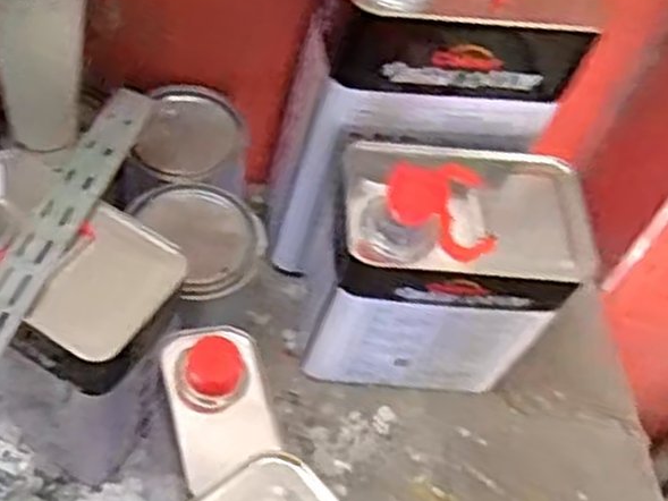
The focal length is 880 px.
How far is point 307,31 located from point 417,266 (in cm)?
21.5

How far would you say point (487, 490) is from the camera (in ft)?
2.381

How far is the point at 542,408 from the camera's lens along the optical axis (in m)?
0.773

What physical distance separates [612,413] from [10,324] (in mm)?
505

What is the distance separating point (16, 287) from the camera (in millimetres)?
516

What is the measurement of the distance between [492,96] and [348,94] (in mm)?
102

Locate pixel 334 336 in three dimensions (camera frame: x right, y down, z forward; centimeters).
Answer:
(-0.3, 6.4, 67.3)

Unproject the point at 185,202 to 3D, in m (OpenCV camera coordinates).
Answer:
(-0.112, -0.036, 0.650)

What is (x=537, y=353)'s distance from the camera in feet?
2.564

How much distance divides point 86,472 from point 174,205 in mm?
212

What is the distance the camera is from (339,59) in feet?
2.059

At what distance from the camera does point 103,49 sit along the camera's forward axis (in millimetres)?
739

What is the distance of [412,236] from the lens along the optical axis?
619mm

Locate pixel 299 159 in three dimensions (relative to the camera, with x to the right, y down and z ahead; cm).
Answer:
(-3.0, -7.2, 70.9)

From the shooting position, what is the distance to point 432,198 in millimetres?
591

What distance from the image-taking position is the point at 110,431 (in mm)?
647

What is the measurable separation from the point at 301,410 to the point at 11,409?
0.231 metres
